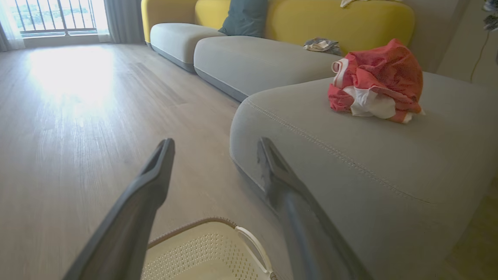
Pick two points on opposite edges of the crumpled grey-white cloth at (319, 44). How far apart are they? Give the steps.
True size ≈ 20.1 cm
Edges: (304, 42), (340, 48)
Size in pixels = √((340 - 304)² + (48 - 42)²) = 36 px
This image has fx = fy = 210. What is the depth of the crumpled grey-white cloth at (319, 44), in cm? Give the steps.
Distance from the camera = focal length × true size / size in pixels = 210 × 20.1 / 36 = 117.2 cm
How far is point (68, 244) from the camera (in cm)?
56.4
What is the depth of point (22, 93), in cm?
143.4
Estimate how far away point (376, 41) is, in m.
1.14
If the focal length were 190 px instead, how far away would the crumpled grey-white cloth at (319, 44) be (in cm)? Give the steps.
Distance from the camera = focal length × true size / size in pixels = 190 × 20.1 / 36 = 106.1 cm
